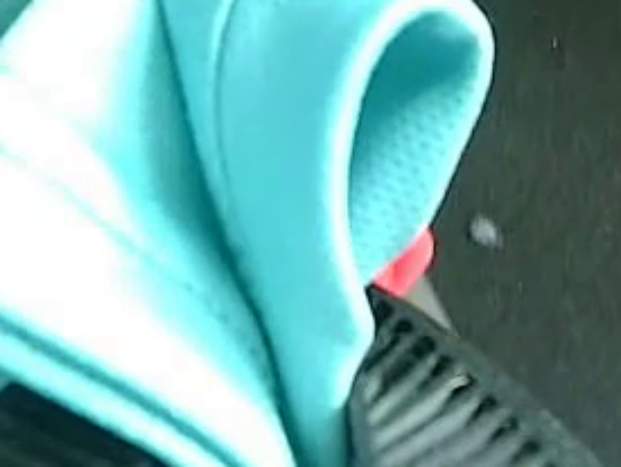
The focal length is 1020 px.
Depth reading at the surface at column 382, row 459?
roughly 10 centimeters
How far would I have to move to get from the surface at column 504, row 197 to the surface at column 615, row 256 in a straight line?
roughly 4 centimeters
Can you tell me whether the surface at column 145, row 429 or the surface at column 504, row 197 is closer to the camera?
the surface at column 145, row 429
From where the camera sits, does the surface at column 615, row 256 lie nearer than the surface at column 141, row 443? True or false?
false
Looking at this photo, what's the depth of the surface at column 190, row 465?
roughly 10 centimeters
I'd like the distance from the camera to the surface at column 362, row 438.
roughly 10 centimeters
